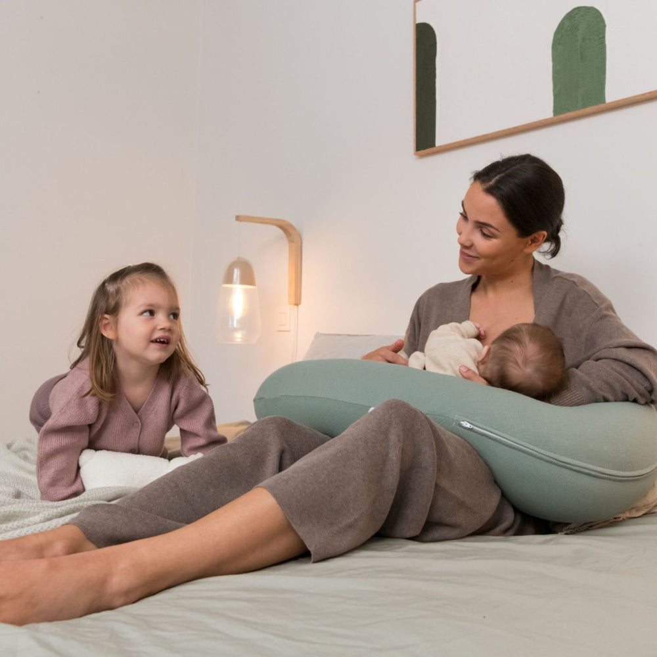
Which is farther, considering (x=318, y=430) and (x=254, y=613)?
(x=318, y=430)

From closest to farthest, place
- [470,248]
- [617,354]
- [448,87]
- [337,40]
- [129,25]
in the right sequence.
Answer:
[617,354] < [470,248] < [448,87] < [337,40] < [129,25]

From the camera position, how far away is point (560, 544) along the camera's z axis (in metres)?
1.21

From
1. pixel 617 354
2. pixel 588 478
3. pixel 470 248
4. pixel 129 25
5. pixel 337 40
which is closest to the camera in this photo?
pixel 588 478

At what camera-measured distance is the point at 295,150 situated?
128 inches

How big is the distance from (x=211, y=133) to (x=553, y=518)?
296cm

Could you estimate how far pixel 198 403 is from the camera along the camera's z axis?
6.14 ft

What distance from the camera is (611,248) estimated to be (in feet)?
6.81

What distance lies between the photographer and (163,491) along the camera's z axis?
1142 millimetres

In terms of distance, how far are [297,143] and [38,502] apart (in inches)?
86.3

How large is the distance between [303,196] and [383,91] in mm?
589

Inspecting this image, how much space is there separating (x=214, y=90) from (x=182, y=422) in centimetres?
243

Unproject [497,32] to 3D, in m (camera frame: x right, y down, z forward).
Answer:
(0.52, -0.92, 2.35)

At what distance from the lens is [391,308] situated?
2746 millimetres

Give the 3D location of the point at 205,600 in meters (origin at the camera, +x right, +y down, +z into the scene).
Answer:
(-0.14, 0.31, 0.88)

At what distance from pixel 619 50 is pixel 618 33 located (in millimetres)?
45

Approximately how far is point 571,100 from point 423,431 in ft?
4.59

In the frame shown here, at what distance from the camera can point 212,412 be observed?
188cm

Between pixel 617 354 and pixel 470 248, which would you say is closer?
pixel 617 354

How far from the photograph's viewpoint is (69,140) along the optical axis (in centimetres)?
345

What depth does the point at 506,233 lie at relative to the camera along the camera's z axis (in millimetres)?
1746

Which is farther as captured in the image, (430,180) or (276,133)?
(276,133)

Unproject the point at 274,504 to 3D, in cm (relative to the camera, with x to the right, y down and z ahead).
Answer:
(-7, 23, 100)
